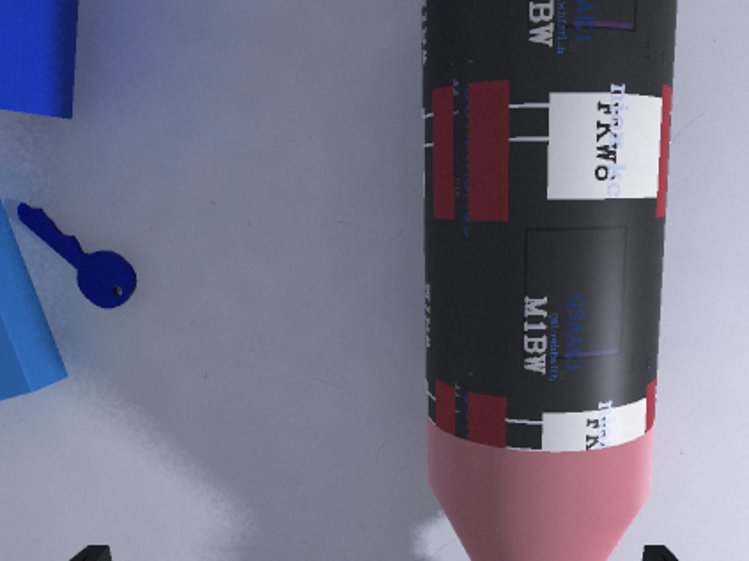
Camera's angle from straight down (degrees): 14 deg
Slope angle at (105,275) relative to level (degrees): 0 deg
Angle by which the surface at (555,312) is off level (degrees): 2 deg
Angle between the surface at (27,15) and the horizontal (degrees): 90 deg
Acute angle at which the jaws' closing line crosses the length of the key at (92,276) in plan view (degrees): 41 deg
